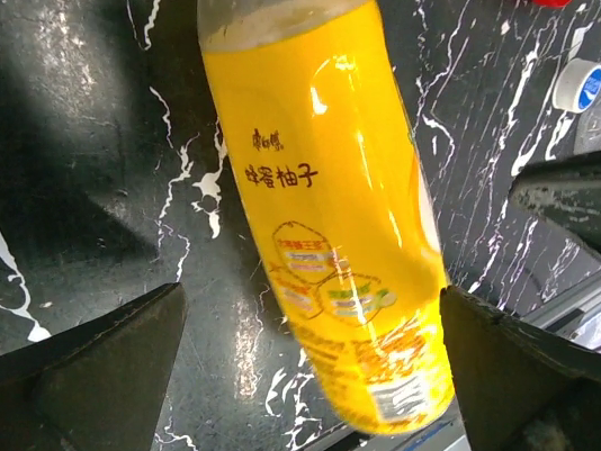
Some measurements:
Q: what is distance of the surface at [342, 119] to the camera
Give it in centimeters. Answer in JSON.
A: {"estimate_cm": 11.0}
Q: From the camera, how far is the surface at [33, 44] in centimeters? Answer in JSON.
A: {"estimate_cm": 10.9}
Q: Which one is more distant from the lens: the surface at [90, 304] or the surface at [116, 48]? Answer in JSON.
A: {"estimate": "surface at [90, 304]"}
Q: What's the depth to the surface at [113, 101] in centimeters? Answer in JSON.
A: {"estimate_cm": 12.5}
Q: What's the distance to the surface at [431, 391] from the camera position in centimeters? Answer in JSON.
A: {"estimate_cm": 15.9}
